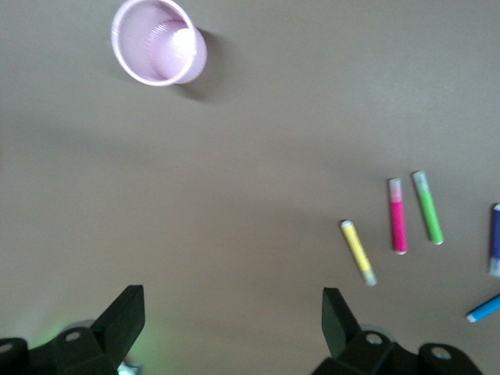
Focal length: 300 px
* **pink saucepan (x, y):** not visible
* **gripper-frame vertical shift to the pink cup at (158, 52):** up by 8.9 in
